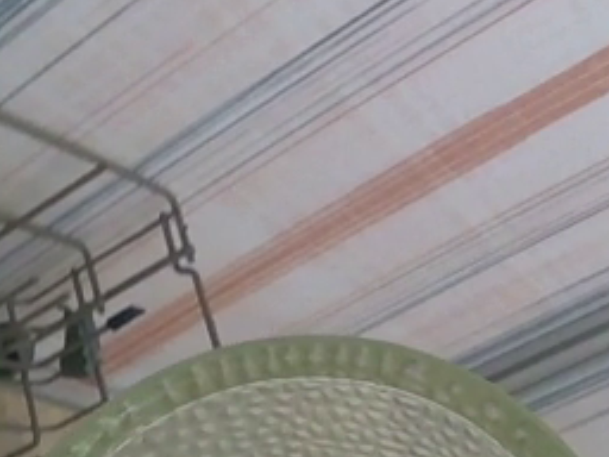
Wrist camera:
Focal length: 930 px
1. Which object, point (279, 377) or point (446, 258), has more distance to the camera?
Point (446, 258)
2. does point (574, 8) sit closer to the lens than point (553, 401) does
Yes
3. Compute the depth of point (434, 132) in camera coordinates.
About 21.9 inches
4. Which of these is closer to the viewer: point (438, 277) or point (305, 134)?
Point (305, 134)
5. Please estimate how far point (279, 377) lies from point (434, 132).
About 18.7 inches
